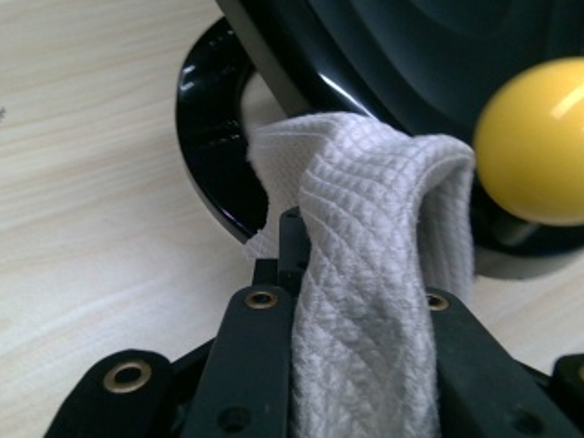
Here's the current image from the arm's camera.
> Compare the depth of the spot at pixel (214, 252) and the spot at pixel (389, 289). Which is farther?
the spot at pixel (214, 252)
> Compare the depth of the spot at pixel (187, 232) and the spot at pixel (398, 294). Which is farther?
the spot at pixel (187, 232)
> Let me check the distance from the spot at pixel (157, 298) to the spot at pixel (398, 294). A rough figure will do.
16 centimeters
